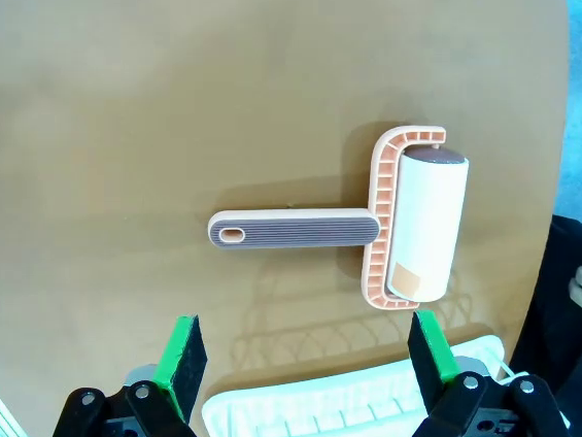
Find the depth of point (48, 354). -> 0.273 meters, roughly.
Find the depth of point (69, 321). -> 0.265 meters, roughly.
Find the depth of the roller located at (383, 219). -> 0.242 meters, roughly.
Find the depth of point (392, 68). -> 0.232 meters, roughly.
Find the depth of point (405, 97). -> 0.241 meters, roughly.
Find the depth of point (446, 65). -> 0.236 meters, roughly.
